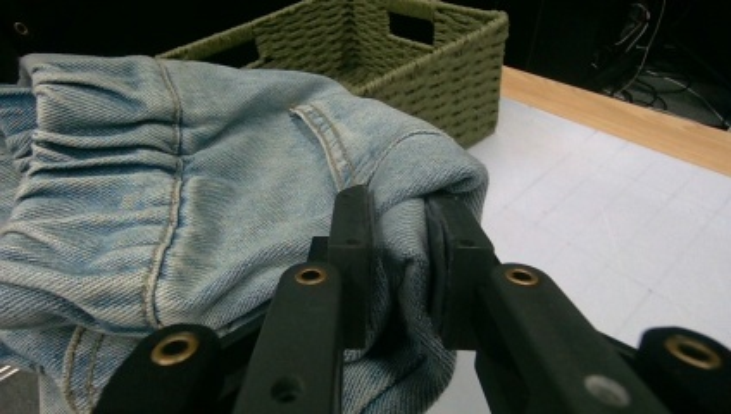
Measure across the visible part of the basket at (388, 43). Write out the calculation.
Actual span: about 32.0 cm
Edge pixels: (215, 33), (499, 81)
Span in the image = sqrt((499 - 215)^2 + (81 - 33)^2) = 288 px
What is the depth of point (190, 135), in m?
0.151
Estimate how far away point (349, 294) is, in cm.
7.8
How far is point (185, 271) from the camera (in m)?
0.105
